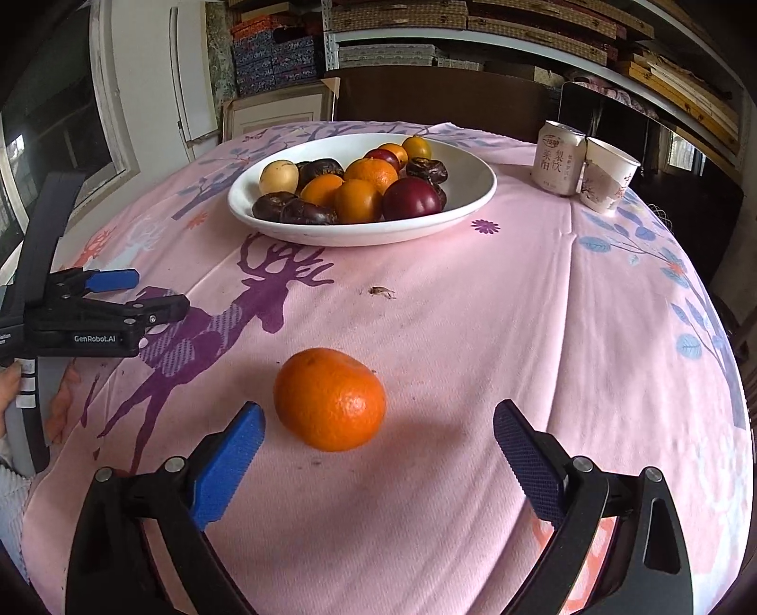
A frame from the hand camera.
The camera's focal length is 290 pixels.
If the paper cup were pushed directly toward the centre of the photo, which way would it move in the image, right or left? left
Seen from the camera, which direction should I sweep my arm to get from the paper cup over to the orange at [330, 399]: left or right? left
